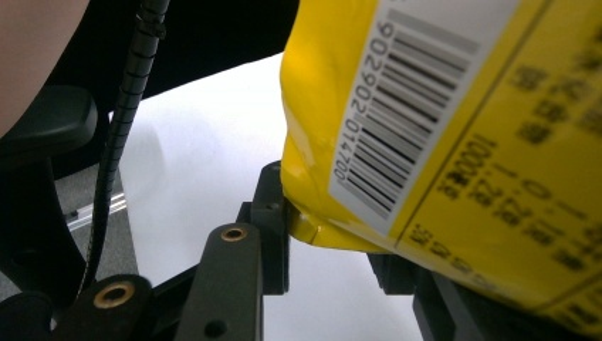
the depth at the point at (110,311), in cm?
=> 5.6 cm.
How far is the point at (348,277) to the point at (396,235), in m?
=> 0.152 m.
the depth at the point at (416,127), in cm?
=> 5.1 cm.
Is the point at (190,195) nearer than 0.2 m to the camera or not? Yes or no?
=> No.
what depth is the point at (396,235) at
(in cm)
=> 6.2 cm.
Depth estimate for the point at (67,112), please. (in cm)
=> 24.0 cm.
